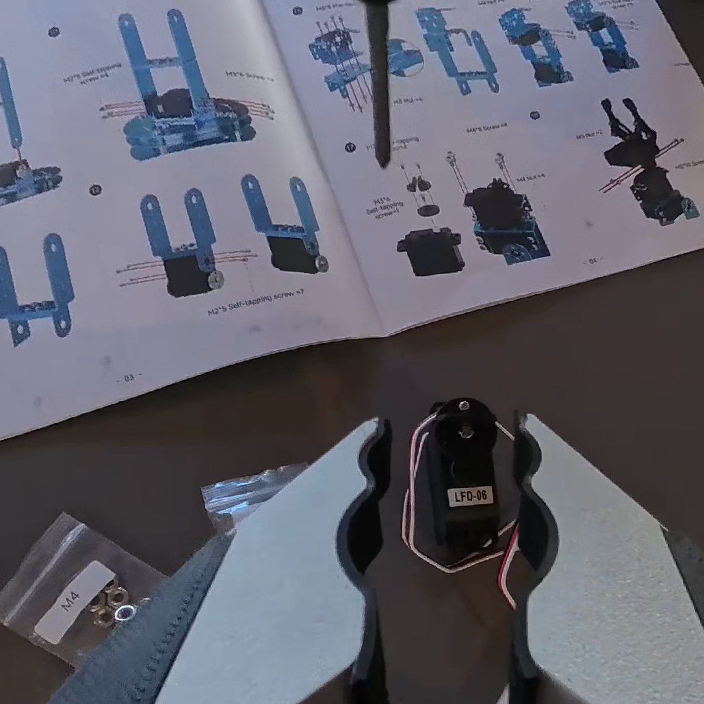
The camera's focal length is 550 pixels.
sensor-to-small black servo at 464,497 distance (cm):
17.4
point 677,316 compared to the open assembly booklet at 154,135, nearer:
point 677,316
spatial distance the dark table at 689,384 to the open assembly booklet at 154,135 (cm):
25.9
sensor-to-point 202,311 distance (cm):
24.7
